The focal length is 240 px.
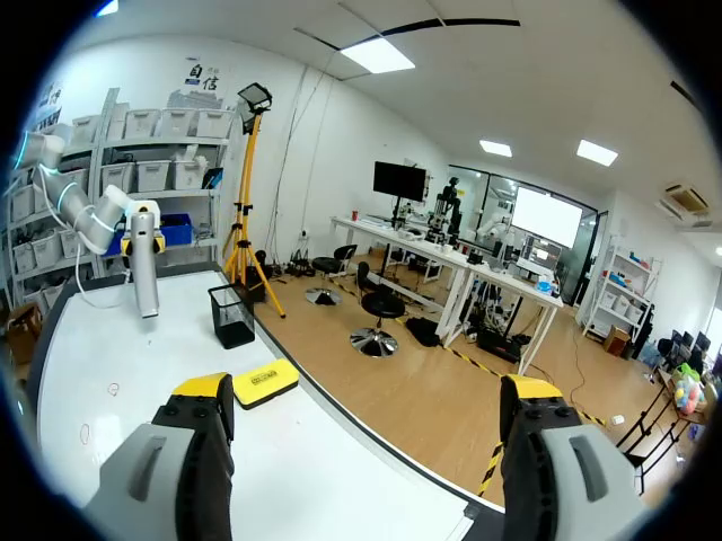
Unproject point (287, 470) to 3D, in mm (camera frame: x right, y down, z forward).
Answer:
(-98, 239, 206)

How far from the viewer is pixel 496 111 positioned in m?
2.279

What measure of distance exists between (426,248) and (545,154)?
3.378 m

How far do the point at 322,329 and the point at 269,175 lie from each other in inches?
70.44

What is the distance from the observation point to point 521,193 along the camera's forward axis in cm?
160.4

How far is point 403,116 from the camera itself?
357.3 centimetres

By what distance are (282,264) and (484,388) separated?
102.16 inches

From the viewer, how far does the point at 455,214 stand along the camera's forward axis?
3738 millimetres

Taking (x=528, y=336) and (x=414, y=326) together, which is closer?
(x=414, y=326)

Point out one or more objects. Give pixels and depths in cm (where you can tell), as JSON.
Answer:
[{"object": "probe", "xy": [144, 271]}, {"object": "black box", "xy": [230, 316], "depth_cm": 37.1}]

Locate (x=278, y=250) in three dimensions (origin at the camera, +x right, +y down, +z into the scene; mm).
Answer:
(-1101, -314, 2791)

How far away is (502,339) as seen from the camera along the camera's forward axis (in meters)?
2.063

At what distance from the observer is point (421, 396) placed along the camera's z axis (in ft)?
4.417

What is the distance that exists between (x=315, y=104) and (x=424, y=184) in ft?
5.685

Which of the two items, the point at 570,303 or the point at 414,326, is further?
the point at 570,303

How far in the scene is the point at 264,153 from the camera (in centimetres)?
218.1

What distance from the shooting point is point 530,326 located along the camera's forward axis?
8.704 feet

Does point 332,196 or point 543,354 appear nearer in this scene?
point 543,354
